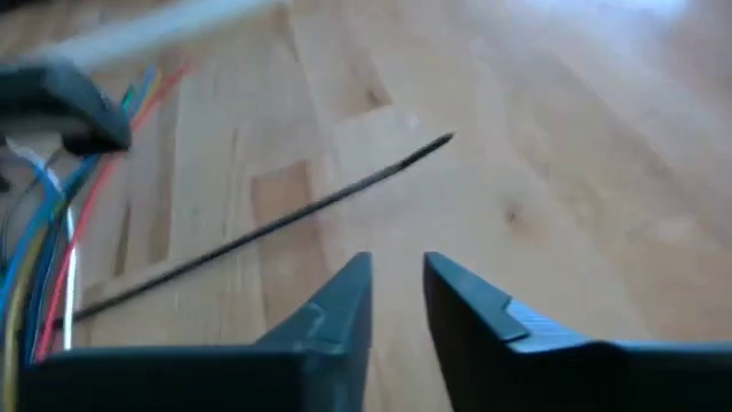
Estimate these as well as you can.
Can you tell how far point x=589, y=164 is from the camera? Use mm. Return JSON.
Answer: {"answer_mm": 165}
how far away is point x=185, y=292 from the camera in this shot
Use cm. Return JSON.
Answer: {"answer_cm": 16.5}
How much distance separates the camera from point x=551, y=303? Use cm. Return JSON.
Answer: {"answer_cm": 13.5}
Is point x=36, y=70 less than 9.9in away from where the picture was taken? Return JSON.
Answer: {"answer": true}
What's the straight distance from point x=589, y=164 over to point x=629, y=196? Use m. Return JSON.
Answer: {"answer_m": 0.021}
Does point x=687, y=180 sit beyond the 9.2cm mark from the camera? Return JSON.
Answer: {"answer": true}
